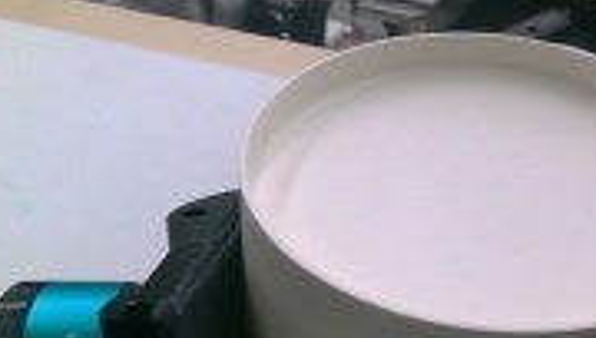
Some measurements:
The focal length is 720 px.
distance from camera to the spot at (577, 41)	0.20 metres.
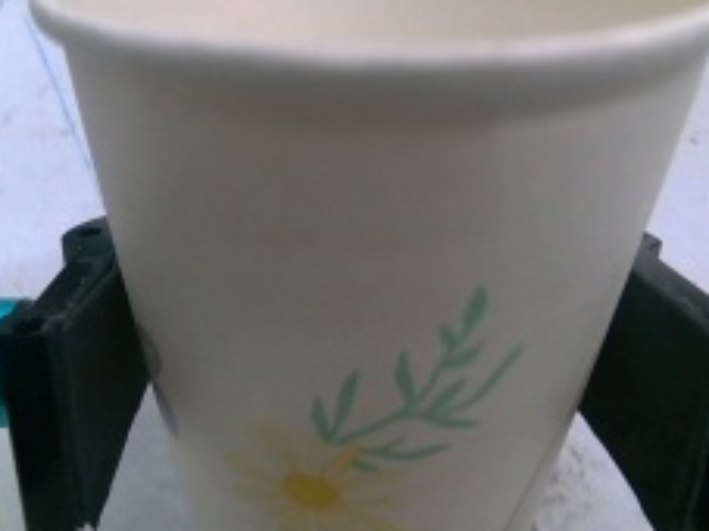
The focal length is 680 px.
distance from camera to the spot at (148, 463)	0.12 metres.
